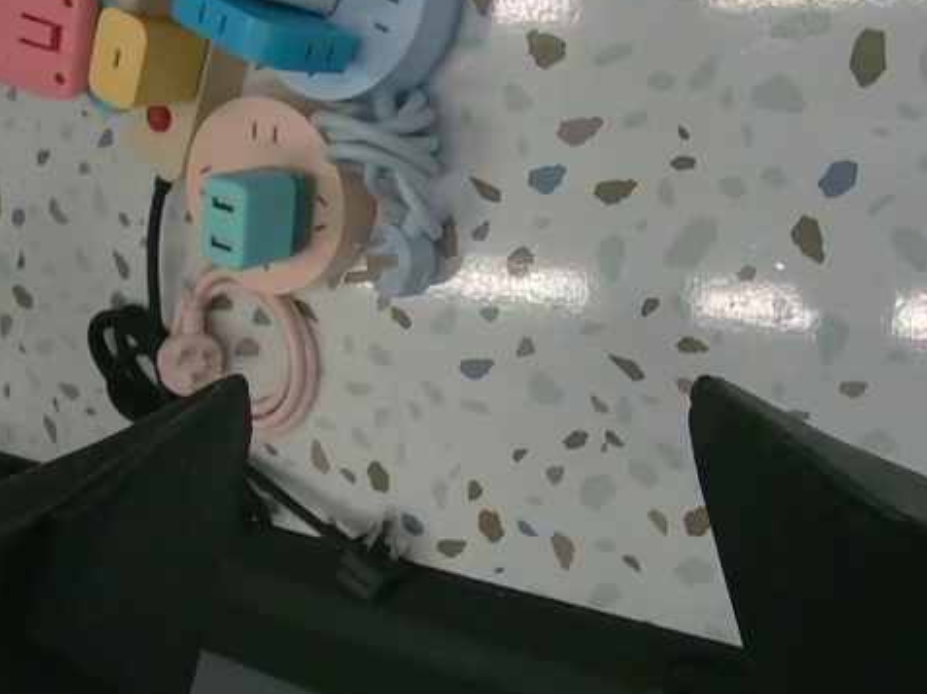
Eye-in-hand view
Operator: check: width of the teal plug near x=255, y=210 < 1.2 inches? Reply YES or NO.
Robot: NO
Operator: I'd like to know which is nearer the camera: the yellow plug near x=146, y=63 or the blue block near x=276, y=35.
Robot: the blue block
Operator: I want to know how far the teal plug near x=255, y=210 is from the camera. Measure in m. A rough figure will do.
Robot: approximately 0.33 meters
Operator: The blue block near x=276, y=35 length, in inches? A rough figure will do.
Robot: approximately 3 inches
